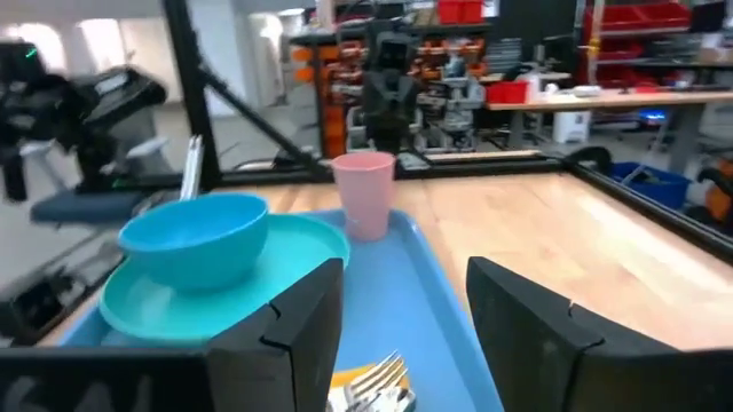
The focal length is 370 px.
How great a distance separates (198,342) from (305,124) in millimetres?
2811

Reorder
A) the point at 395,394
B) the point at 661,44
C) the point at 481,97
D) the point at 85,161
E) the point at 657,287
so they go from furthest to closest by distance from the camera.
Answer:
the point at 661,44 > the point at 481,97 > the point at 85,161 > the point at 657,287 > the point at 395,394

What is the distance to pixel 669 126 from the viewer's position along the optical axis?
3.040 meters

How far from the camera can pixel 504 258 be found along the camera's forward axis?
45.1 centimetres

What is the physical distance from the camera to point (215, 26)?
13.555 ft

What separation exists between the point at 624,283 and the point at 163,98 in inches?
40.85

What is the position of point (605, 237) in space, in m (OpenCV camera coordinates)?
(0.313, 0.036, 0.487)

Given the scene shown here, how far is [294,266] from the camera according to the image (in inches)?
17.14

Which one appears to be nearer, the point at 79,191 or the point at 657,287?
the point at 657,287

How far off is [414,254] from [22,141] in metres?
0.601

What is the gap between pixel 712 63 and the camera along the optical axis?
10.092 feet

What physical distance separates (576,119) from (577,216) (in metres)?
4.327

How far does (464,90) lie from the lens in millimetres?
2296

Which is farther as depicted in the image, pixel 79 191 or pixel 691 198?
pixel 691 198

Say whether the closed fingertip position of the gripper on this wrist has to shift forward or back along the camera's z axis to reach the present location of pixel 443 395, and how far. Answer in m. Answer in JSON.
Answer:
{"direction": "forward", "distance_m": 0.162}

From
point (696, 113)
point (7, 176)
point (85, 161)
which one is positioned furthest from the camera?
point (696, 113)

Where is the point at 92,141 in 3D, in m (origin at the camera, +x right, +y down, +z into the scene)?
(-0.528, -0.132, 0.705)

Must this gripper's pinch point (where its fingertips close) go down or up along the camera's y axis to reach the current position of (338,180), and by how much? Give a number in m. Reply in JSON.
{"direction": "up", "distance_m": 0.057}

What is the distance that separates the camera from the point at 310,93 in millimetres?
2875

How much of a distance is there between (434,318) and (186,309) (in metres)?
0.242

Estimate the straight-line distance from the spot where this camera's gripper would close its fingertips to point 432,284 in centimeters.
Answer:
28.0

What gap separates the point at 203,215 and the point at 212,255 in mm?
126

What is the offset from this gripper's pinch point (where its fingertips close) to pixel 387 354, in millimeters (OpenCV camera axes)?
(6, 103, 203)

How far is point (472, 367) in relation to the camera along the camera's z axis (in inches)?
10.67

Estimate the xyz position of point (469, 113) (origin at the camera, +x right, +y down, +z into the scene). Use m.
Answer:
(0.637, -0.608, 2.343)

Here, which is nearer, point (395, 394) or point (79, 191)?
point (395, 394)

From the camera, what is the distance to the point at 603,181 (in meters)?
0.643
